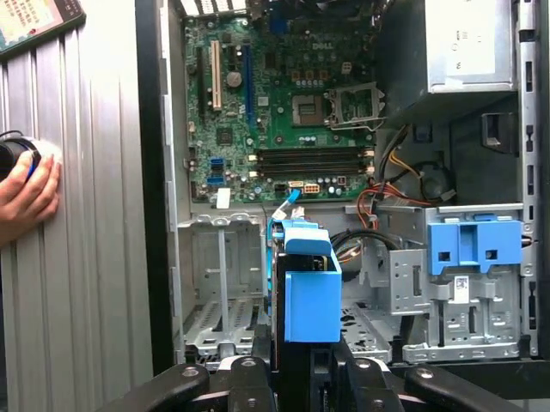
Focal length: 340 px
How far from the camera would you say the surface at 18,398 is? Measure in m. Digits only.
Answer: 0.47
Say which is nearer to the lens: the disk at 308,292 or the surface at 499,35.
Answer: disk at 308,292
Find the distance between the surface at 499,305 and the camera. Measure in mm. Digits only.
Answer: 310
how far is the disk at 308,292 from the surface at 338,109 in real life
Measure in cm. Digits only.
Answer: 36
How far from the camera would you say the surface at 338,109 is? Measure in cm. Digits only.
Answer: 44
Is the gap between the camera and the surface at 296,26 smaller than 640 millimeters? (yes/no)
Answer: Yes
